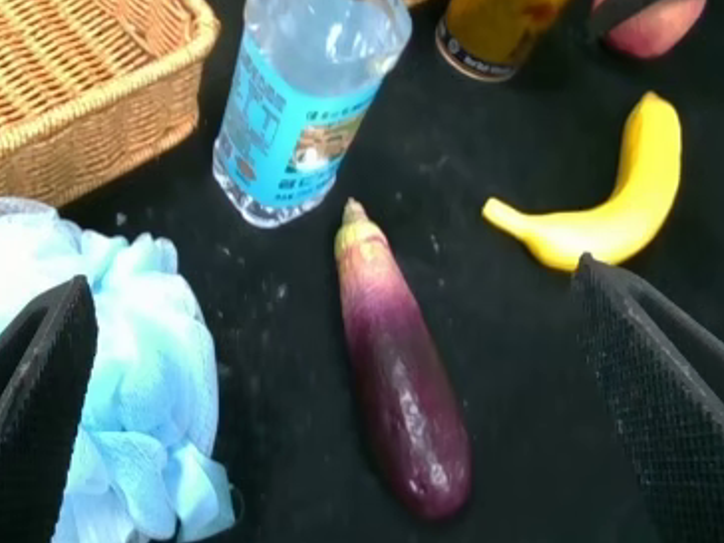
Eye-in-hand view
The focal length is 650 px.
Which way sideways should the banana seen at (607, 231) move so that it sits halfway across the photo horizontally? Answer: left
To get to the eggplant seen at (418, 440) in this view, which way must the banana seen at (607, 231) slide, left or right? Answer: left
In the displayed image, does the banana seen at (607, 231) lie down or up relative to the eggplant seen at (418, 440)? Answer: up
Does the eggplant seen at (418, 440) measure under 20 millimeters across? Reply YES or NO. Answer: NO
